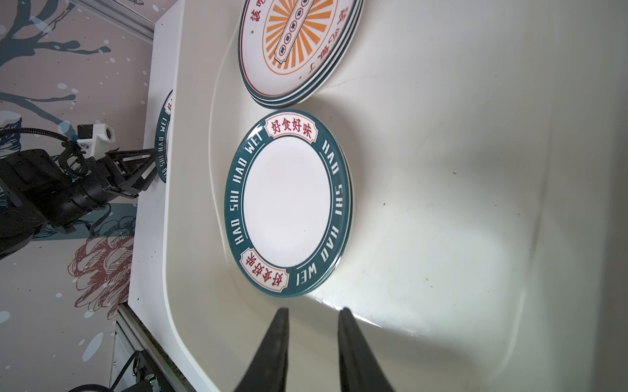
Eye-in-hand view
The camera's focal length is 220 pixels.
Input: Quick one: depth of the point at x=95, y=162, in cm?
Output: About 39.2 cm
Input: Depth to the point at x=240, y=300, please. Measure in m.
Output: About 0.277 m
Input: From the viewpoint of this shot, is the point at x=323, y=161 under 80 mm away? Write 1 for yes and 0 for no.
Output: 0
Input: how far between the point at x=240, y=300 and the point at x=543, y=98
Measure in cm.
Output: About 32.6 cm
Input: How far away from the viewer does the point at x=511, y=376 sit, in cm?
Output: About 13.1 cm
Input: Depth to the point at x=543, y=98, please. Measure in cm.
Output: About 13.3 cm
